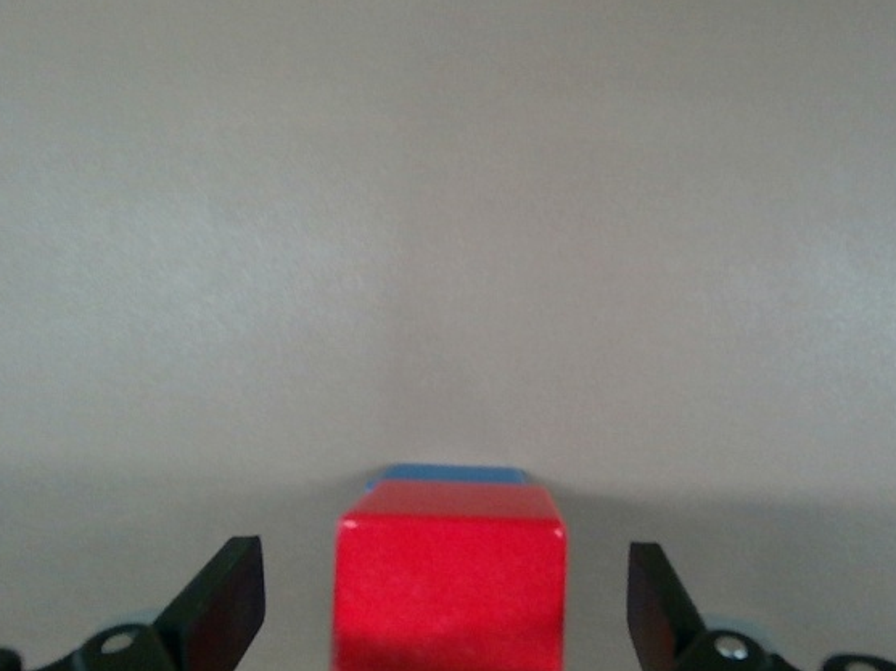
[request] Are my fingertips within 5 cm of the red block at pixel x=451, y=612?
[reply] yes
